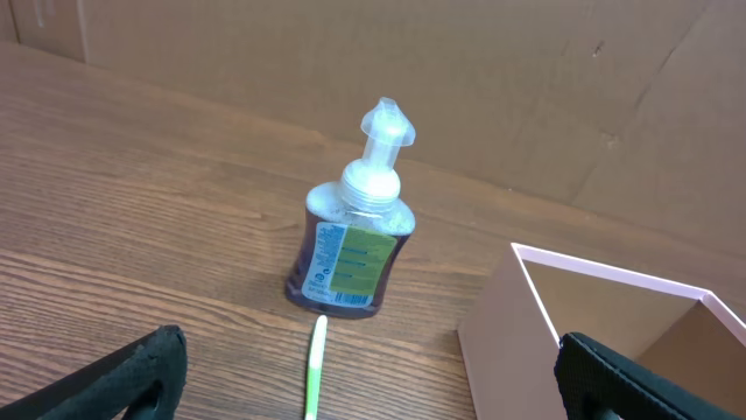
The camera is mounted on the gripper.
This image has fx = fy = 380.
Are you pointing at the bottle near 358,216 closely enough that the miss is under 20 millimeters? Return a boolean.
false

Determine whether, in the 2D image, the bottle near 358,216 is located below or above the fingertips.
above

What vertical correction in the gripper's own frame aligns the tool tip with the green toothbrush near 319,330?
down 13.3 centimeters

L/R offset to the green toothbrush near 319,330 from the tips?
left 4.1 centimeters

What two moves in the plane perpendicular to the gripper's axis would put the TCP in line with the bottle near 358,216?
left 1.1 centimeters, down 4.4 centimeters

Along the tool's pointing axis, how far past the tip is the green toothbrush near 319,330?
approx. 14.5 centimeters

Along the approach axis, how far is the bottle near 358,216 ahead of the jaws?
approx. 15.8 centimeters

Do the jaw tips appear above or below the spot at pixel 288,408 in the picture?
above

